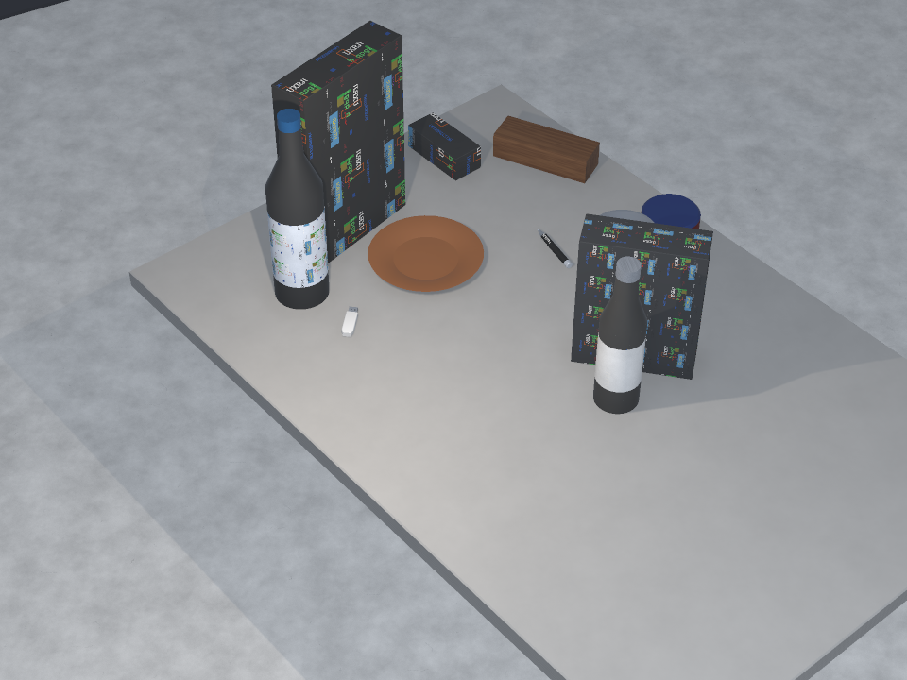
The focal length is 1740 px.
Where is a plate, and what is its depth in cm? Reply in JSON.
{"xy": [425, 253], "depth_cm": 247.8}
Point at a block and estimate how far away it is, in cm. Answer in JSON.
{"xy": [546, 149], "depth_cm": 259.1}
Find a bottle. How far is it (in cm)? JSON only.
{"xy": [297, 221], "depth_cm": 229.0}
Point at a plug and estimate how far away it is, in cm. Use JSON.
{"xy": [350, 321], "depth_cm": 236.8}
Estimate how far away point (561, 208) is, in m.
2.558
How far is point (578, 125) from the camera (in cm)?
370.8
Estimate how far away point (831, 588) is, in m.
2.052
